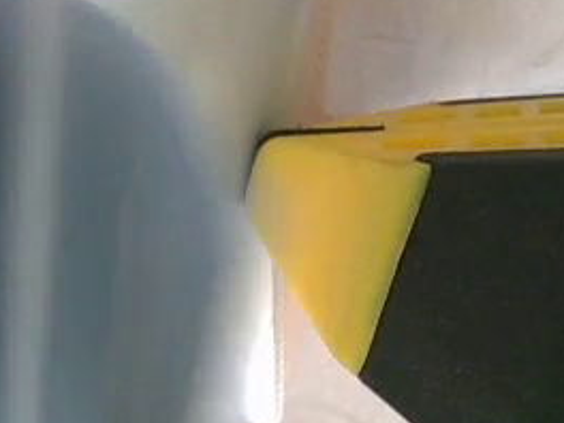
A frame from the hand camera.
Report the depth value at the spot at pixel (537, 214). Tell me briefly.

Looks like 4.4 in.

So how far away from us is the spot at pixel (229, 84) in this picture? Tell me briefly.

5.5 in from the camera.

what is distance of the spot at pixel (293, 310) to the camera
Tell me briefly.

Roughly 7.7 in from the viewpoint.

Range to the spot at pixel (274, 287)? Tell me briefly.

About 7.2 in from the camera.

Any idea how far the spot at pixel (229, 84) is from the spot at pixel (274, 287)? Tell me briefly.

Roughly 2.2 in.

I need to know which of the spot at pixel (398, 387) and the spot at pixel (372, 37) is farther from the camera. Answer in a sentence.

I'd go with the spot at pixel (372, 37).

